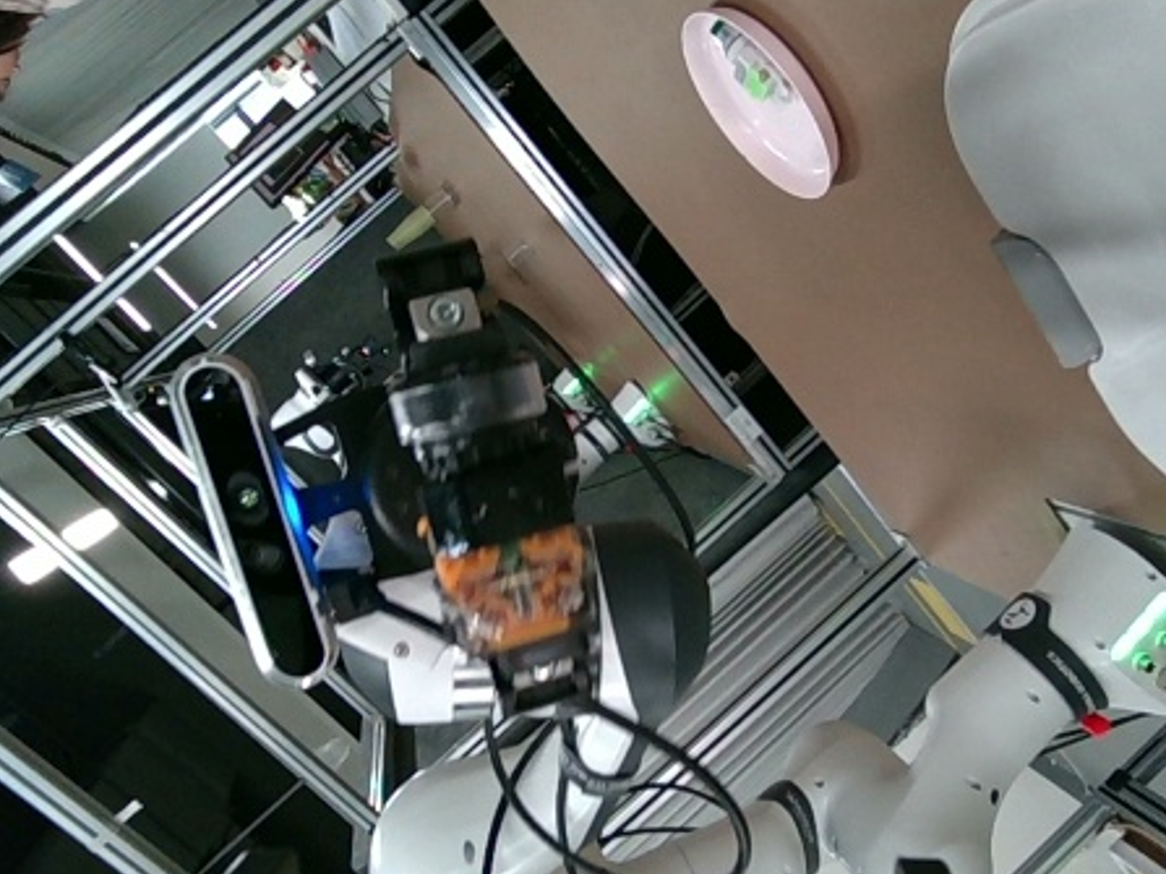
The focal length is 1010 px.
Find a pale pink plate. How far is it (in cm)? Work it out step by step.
Location: (762, 103)
Edge pixels: (700, 11), (827, 190)
Size in pixels = sqrt((827 - 700)**2 + (190 - 11)**2) = 219 px
Physical size ~ 17.8 cm
Depth = focal length * physical size / size in pixels = 1010 * 17.8 / 219 = 82.1 cm
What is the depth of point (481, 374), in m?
0.31
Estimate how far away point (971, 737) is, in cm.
86.8
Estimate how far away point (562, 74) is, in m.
1.28
